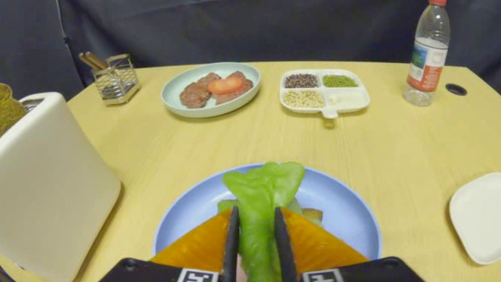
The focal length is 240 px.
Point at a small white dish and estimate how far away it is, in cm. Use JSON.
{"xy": [224, 67], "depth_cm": 54.6}
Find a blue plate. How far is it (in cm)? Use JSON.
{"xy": [325, 194], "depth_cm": 21.7}
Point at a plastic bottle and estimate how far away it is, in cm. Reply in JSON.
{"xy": [432, 33], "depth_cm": 29.5}
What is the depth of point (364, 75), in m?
0.52
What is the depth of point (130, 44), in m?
0.73
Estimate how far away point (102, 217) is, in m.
0.18
